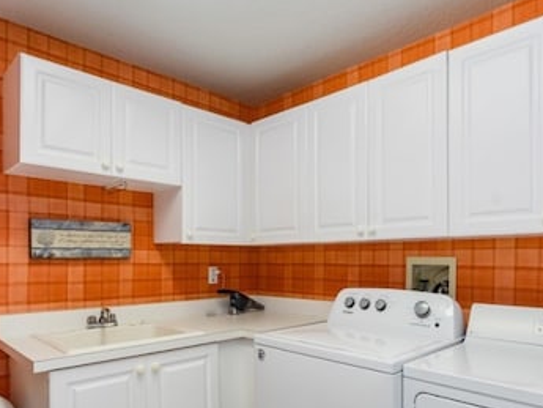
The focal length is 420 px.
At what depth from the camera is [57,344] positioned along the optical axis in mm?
1758

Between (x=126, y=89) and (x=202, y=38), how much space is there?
444mm

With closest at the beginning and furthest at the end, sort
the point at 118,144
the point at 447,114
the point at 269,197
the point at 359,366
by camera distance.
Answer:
the point at 359,366
the point at 447,114
the point at 118,144
the point at 269,197

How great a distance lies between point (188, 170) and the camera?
2.30 meters

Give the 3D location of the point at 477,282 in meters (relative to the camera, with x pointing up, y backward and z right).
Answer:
(-0.36, -1.88, 0.94)

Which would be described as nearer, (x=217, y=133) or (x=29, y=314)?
(x=29, y=314)

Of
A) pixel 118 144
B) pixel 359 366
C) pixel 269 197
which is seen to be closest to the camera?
pixel 359 366

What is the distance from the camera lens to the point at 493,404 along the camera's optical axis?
3.77 feet

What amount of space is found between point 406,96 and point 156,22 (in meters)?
1.17

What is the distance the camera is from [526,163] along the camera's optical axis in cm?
147

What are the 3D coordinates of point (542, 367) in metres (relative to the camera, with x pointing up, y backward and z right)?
(-0.52, -1.29, 0.86)

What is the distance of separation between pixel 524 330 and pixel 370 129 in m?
1.04

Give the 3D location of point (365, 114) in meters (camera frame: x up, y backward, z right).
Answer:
(0.40, -1.98, 0.44)

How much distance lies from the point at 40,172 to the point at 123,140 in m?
0.39

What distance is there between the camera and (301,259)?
2.68m

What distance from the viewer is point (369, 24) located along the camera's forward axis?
2023 mm

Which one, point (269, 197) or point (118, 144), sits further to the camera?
point (269, 197)

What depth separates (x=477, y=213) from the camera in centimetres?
157

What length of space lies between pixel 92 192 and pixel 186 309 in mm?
868

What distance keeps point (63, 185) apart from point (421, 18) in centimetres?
186

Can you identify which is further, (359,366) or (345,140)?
(345,140)

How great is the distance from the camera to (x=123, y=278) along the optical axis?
2.31 metres

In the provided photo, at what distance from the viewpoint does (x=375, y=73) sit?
2.31m
